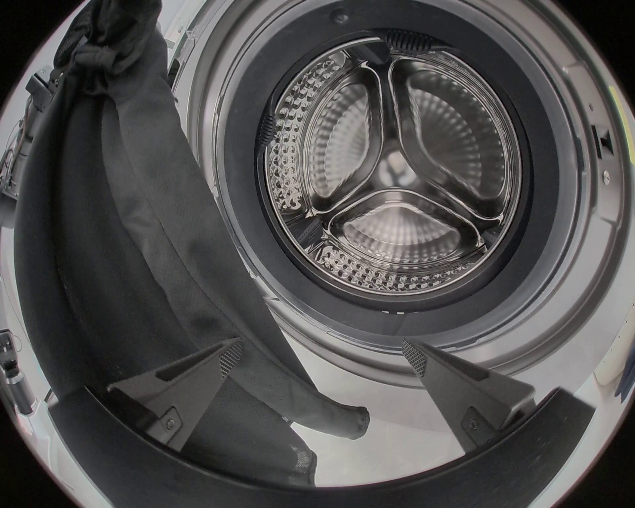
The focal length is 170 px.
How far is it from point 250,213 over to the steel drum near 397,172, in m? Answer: Point 250,213 and the steel drum near 397,172 are 0.300 m apart.
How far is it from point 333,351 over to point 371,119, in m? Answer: Point 333,351 and point 371,119 are 0.440 m apart.
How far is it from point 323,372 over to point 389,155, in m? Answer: Point 323,372 and point 389,155 are 0.439 m apart.
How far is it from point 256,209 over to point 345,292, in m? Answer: Point 256,209 and point 345,292 are 0.173 m apart.
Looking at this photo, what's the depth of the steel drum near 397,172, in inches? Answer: The estimated depth of the steel drum near 397,172 from the camera is 12.6 in.
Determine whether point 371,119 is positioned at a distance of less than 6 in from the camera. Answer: no
